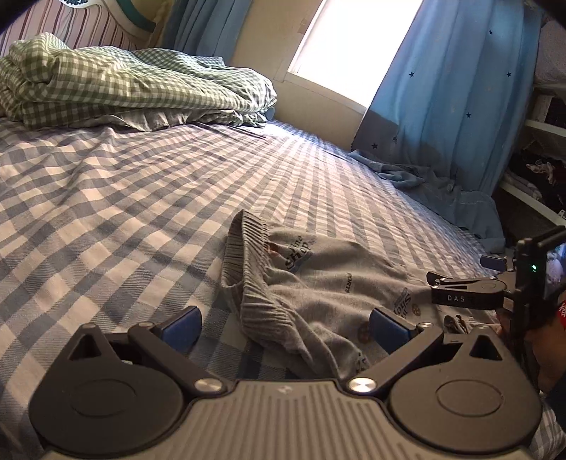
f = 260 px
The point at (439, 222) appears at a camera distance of 856 mm.
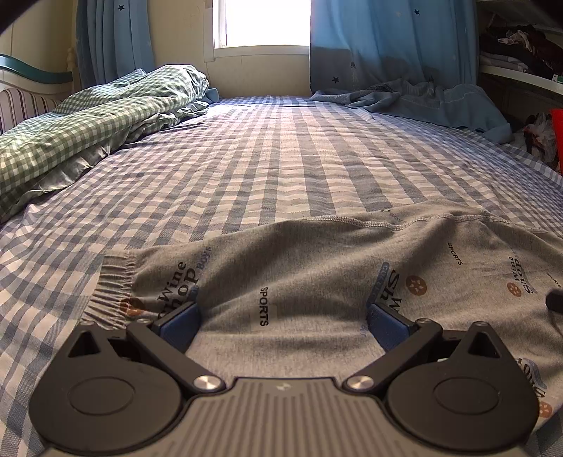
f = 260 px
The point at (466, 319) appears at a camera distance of 139 mm.
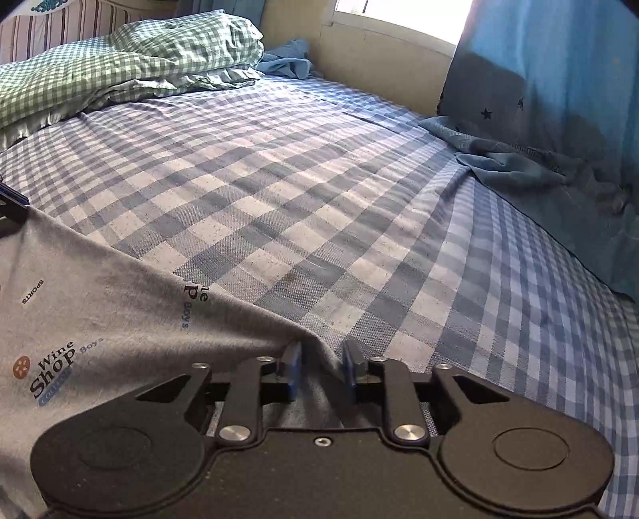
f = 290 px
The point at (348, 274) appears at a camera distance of 243 mm.
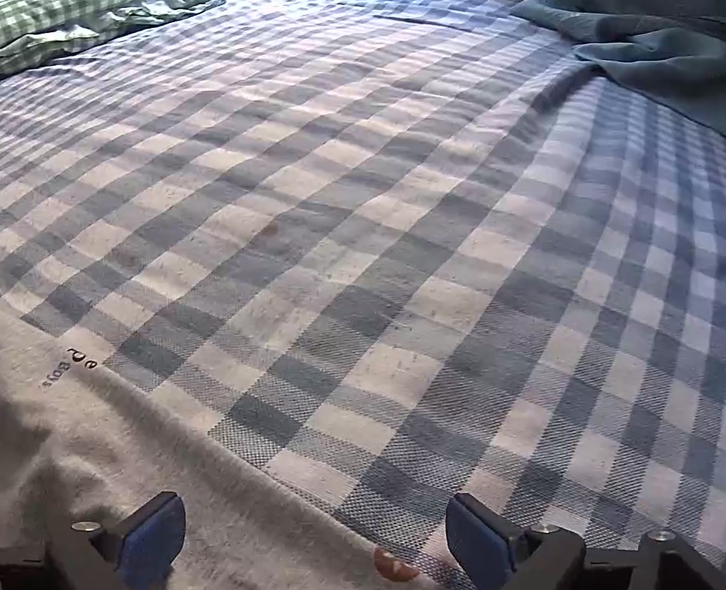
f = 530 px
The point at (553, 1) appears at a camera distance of 738 mm.
